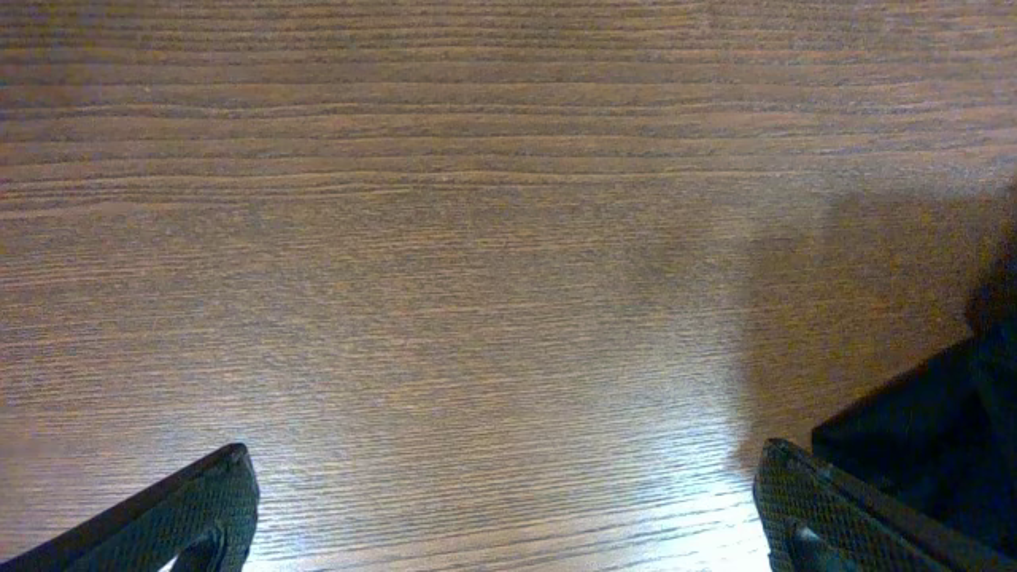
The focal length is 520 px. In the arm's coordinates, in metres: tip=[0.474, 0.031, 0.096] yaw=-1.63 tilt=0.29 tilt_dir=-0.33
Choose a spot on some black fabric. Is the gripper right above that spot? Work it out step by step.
Black fabric: at (924, 439)
Where the gripper would land: (485, 328)
Error right in the image ≈ 0.200 m
Error up in the image ≈ -0.057 m
Image right, in the arm's axes = (cos(yaw), sin(yaw)) = (cos(-1.63), sin(-1.63)) = (-0.059, -0.998)
Image up, in the arm's axes = (-sin(yaw), cos(yaw)) = (0.998, -0.059)
Move = error right * image right + error up * image up = 0.200 * (-0.059, -0.998) + (-0.057) * (0.998, -0.059) = (-0.069, -0.196) m
New position = tip + move = (0.474, 0.031) + (-0.069, -0.196) = (0.405, -0.165) m
Distance to move = sqrt((-0.069)^2 + (-0.196)^2) = 0.208 m
Lined up (within 0.02 m)? 0.208 >= 0.02, so no
